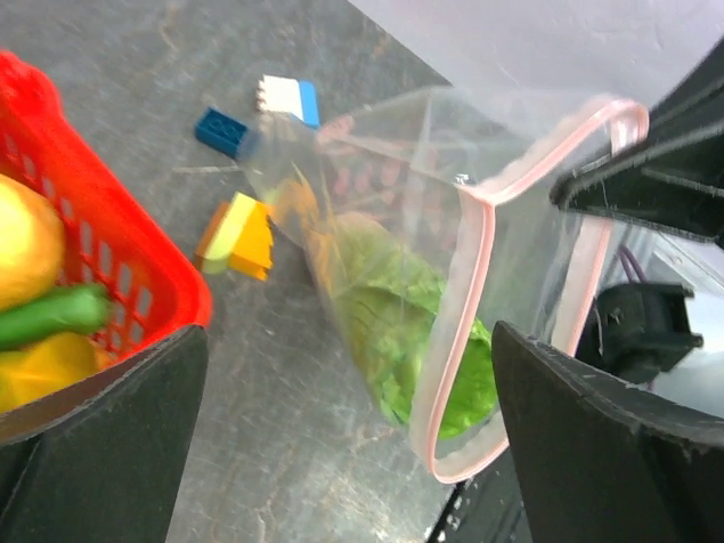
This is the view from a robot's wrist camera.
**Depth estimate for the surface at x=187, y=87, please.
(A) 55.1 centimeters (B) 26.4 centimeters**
A

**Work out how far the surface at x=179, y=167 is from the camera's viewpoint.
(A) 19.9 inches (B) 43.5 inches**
A

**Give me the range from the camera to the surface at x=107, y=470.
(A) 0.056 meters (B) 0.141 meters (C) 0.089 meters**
C

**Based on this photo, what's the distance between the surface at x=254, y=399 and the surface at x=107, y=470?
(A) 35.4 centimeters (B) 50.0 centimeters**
A

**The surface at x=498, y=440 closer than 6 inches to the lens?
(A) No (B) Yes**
A

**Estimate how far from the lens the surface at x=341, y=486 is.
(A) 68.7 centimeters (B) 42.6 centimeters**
B

